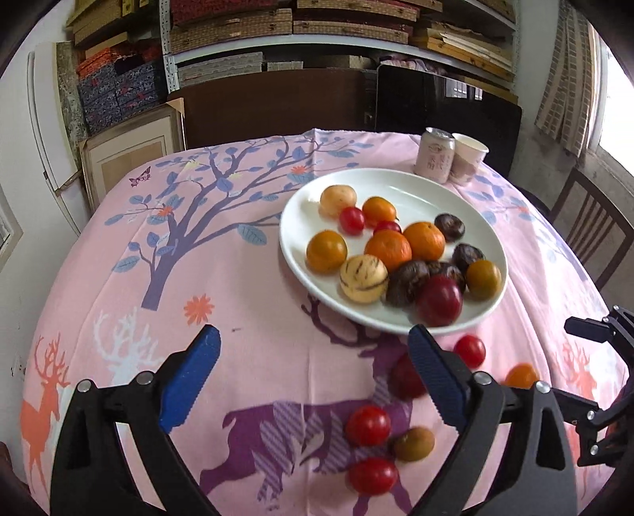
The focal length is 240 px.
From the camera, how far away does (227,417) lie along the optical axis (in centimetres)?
14.7

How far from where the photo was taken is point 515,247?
0.866ft

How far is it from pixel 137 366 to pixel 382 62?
1333mm

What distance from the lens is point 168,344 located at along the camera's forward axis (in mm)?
182

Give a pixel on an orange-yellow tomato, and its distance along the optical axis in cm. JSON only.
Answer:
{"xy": [326, 251], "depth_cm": 21.6}

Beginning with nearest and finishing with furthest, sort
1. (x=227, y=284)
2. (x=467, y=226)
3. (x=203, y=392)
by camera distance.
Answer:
(x=203, y=392)
(x=227, y=284)
(x=467, y=226)

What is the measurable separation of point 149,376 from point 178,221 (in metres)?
0.287

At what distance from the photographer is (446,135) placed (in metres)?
0.332

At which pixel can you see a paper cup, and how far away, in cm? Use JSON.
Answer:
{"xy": [469, 158], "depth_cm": 33.2}

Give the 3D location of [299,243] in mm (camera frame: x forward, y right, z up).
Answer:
(242, -14, 18)

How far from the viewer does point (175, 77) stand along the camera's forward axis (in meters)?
0.728

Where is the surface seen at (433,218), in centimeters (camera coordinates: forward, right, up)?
(29.8, 16.2, 5.9)

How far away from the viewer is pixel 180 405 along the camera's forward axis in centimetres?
6.5

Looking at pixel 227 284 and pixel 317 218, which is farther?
pixel 317 218

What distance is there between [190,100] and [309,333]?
3.673 feet

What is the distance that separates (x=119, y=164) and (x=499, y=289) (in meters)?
1.377

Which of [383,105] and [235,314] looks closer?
[235,314]

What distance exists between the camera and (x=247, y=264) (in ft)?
0.811

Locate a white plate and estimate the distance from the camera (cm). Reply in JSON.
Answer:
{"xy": [428, 190], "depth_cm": 31.1}

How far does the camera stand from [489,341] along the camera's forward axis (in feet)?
0.596

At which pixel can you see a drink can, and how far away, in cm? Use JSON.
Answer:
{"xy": [434, 155], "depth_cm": 34.0}

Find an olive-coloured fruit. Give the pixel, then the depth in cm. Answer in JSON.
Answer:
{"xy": [414, 443], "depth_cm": 11.6}

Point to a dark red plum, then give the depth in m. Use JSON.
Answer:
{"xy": [439, 300], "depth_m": 0.163}
